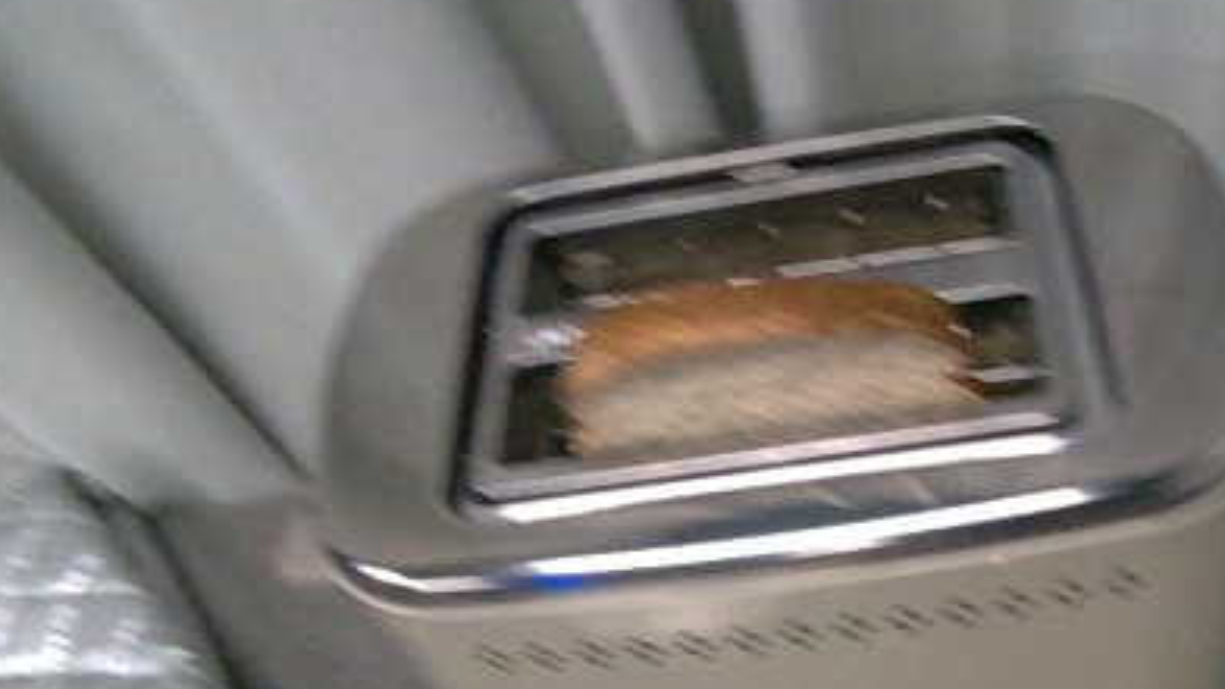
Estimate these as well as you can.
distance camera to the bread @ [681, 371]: 281 millimetres.
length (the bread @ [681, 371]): 94 millimetres.
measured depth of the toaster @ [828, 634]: 311 millimetres.
